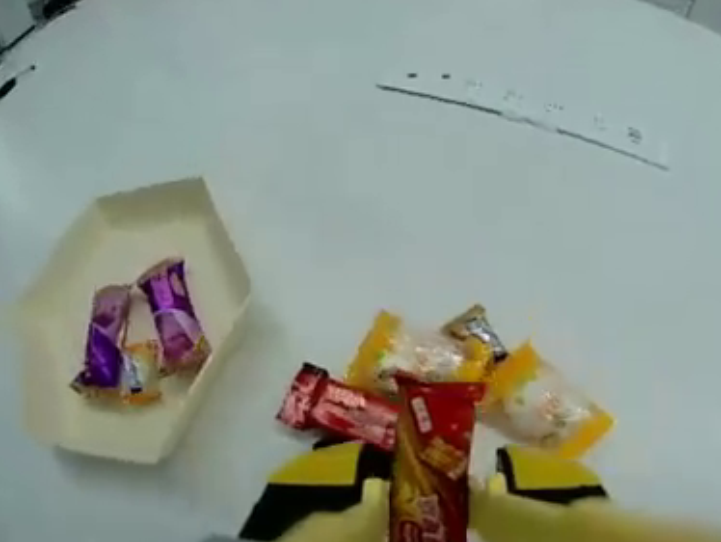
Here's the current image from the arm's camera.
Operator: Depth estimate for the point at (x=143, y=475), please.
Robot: About 20.0 centimeters from the camera.
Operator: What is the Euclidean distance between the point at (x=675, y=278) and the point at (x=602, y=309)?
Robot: That's roughly 7.5 centimeters.
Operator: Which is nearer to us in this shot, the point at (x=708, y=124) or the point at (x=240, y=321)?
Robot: Closer: the point at (x=240, y=321)
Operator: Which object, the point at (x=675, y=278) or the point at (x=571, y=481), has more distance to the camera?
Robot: That's the point at (x=675, y=278).
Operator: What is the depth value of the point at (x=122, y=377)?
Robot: I'd say 21.8 centimeters.
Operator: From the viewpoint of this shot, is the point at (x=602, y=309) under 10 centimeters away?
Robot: no
